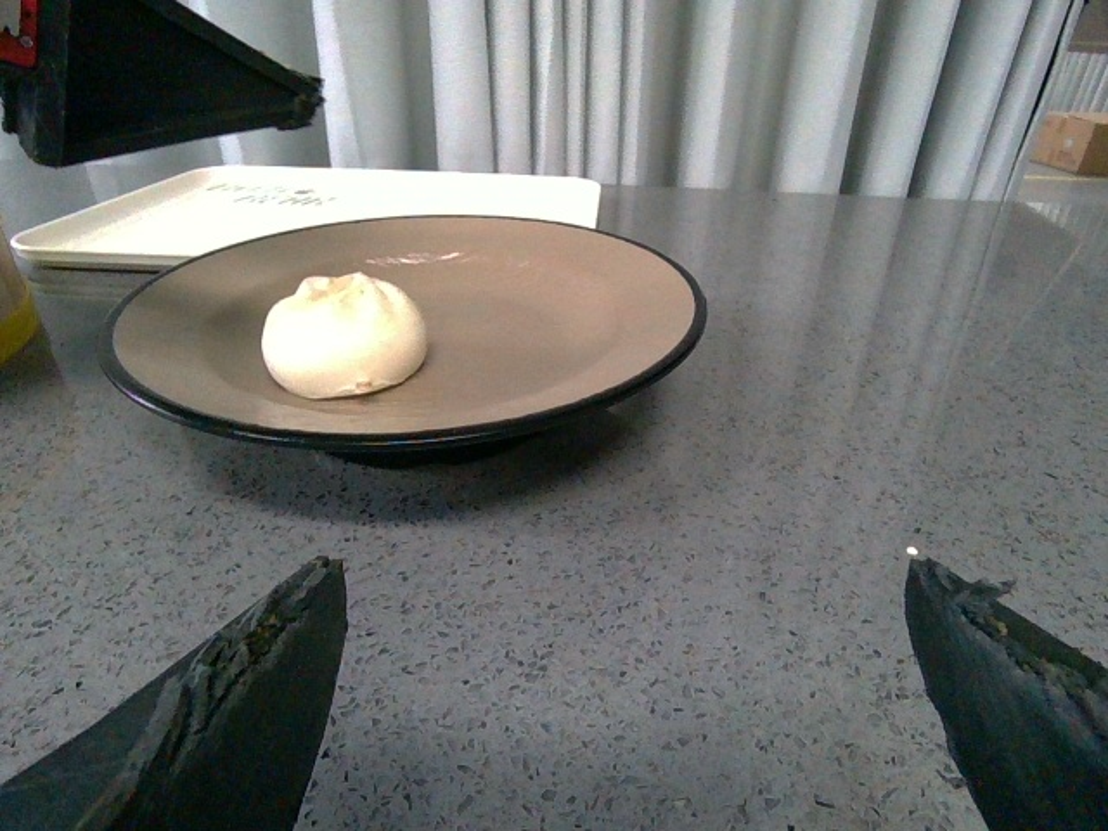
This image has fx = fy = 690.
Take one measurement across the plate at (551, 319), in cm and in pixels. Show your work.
Actual size ≈ 20.0 cm
Opposite edges: (100, 355), (705, 317)
Size in the image = √((705 - 100)² + (355 - 317)²) = 606 px
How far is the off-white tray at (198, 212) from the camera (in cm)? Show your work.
Actual size ≈ 43.1 cm
Opposite edges: (18, 234), (584, 180)
Size in the image = √((584 - 18)² + (234 - 180)²) = 569 px
Distance = focal length · actual size / size in the image = 690 · 43.1 / 569 = 52.3 cm
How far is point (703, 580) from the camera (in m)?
0.202
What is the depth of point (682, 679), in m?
0.171
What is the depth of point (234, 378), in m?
0.239
